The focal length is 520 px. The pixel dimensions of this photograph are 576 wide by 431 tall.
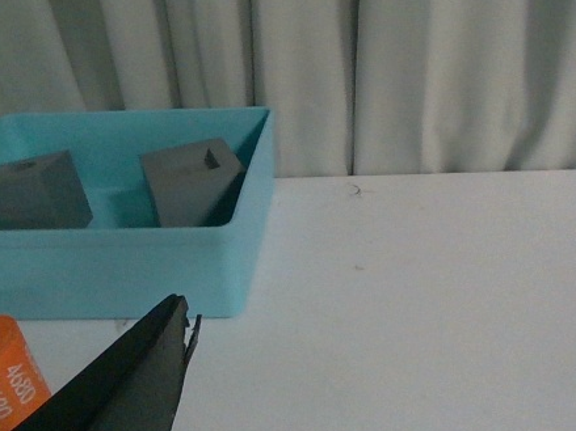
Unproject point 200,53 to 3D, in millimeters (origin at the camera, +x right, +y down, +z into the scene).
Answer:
(-95, -177, 566)

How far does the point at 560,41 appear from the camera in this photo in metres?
0.52

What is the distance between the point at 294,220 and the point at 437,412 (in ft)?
0.87

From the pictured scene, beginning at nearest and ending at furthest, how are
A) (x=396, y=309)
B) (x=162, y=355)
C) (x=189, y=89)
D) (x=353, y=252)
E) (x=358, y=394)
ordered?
1. (x=162, y=355)
2. (x=358, y=394)
3. (x=396, y=309)
4. (x=353, y=252)
5. (x=189, y=89)

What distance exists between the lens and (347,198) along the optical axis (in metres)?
0.61

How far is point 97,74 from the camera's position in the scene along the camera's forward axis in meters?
0.61

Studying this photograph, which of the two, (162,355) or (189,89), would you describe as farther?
(189,89)

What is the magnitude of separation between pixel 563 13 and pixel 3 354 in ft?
1.87

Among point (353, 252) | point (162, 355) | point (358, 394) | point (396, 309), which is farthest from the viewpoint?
point (353, 252)

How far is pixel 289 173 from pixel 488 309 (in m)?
0.30

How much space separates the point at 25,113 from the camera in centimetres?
61.5

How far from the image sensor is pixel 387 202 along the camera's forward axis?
0.59 meters

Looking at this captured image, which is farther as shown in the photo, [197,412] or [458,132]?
[458,132]

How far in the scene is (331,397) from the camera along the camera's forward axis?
15.53 inches

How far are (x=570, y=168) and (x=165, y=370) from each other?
656mm

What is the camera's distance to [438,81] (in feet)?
1.85

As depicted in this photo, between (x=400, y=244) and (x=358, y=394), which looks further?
(x=400, y=244)

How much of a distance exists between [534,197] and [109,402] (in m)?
0.59

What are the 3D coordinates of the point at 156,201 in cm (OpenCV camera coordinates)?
(-11.8, -1.4, 48.7)

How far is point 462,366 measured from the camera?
406mm

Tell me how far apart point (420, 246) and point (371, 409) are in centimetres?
19.6

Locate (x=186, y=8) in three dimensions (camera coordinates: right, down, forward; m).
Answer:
(-0.104, -0.215, 0.537)

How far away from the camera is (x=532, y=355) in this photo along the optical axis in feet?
1.34
